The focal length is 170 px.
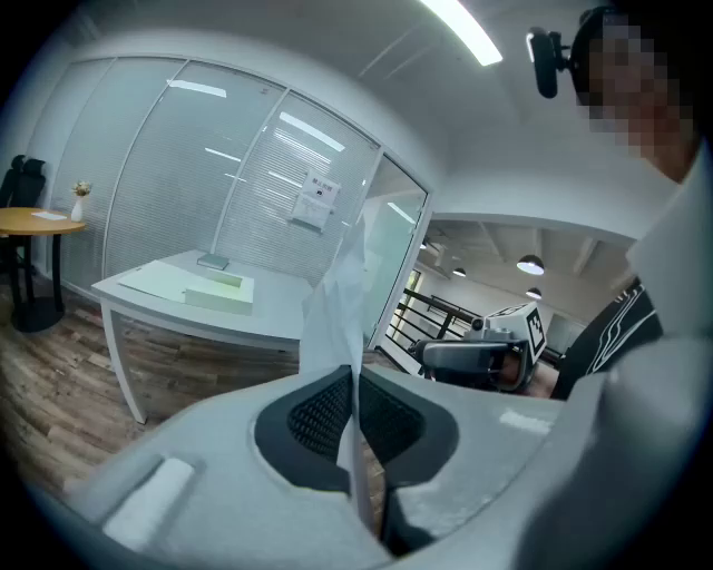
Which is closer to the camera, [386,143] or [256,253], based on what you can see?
[256,253]

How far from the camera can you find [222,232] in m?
1.11

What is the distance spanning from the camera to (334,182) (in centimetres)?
143.5

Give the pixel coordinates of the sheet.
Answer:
(340, 301)

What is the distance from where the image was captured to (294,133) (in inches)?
44.67

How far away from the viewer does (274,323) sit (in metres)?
0.58

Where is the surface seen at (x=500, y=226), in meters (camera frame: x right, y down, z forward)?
(3.317, -1.303, 3.007)

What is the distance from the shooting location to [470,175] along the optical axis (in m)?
1.74

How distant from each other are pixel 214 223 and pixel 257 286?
76.4 cm

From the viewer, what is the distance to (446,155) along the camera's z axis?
1969 millimetres

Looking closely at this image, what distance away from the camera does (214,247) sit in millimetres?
1105

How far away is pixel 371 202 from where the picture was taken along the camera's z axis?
5.836 ft

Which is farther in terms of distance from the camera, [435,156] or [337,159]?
[435,156]

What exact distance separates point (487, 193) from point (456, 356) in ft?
7.69

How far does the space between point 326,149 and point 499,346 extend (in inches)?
71.21

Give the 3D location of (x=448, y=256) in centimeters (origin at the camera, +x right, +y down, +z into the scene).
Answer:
(300.6, -87.3, 495.7)

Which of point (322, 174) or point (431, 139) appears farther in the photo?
point (431, 139)

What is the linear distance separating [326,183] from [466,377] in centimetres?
167.0
